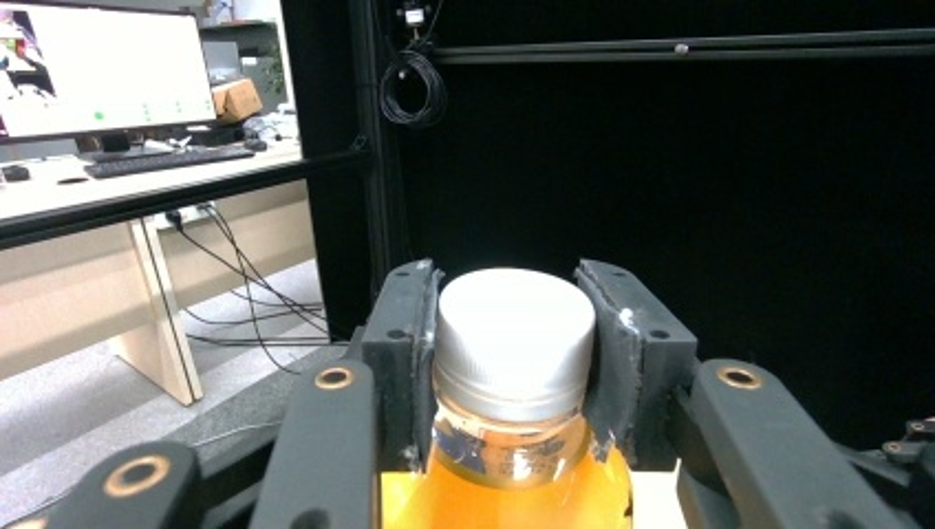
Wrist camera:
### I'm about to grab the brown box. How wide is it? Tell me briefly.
Side to side, the width of the brown box is about 17.8 cm.

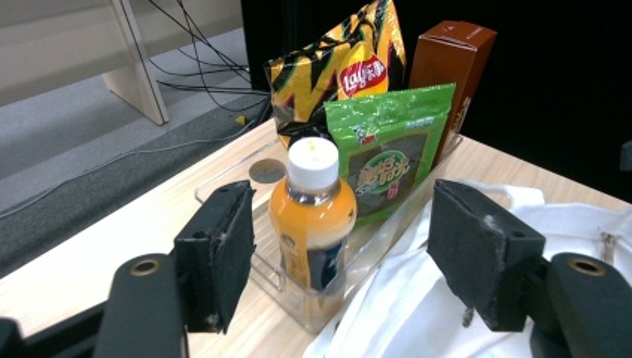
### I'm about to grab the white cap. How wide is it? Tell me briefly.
Side to side, the width of the white cap is about 2.8 cm.

